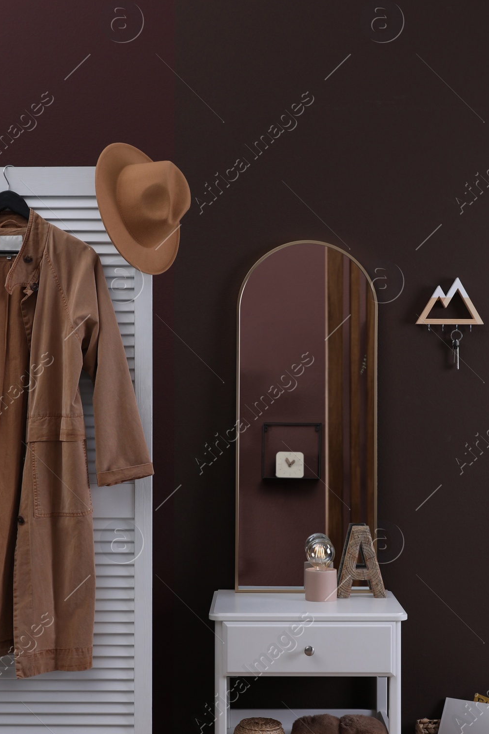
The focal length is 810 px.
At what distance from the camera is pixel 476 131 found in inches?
106

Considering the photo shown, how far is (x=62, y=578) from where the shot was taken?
1.99 metres

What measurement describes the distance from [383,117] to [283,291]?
2.17ft

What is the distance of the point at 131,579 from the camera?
2073 millimetres

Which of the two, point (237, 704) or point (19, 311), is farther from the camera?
point (237, 704)

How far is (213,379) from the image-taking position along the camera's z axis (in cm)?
263

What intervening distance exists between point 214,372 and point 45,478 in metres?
0.79

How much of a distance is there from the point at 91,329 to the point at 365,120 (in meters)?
1.22

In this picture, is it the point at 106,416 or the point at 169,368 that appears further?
the point at 169,368

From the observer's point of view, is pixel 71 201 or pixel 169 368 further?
pixel 169 368

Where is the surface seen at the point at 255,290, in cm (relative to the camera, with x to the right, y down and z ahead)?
(4, -24, 260)

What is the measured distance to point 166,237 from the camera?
2.14m

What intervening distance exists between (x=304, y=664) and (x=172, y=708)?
628mm

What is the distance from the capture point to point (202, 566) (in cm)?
259

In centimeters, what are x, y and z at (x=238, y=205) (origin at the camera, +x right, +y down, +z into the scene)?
(-2, -52, 267)

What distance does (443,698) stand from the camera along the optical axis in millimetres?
2554

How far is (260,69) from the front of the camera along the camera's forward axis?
269 centimetres

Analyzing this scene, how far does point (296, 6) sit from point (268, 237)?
2.48ft

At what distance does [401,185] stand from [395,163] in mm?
76

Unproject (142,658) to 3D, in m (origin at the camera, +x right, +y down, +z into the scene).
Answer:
(-0.26, 0.75, 2.05)

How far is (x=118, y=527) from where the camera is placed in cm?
208
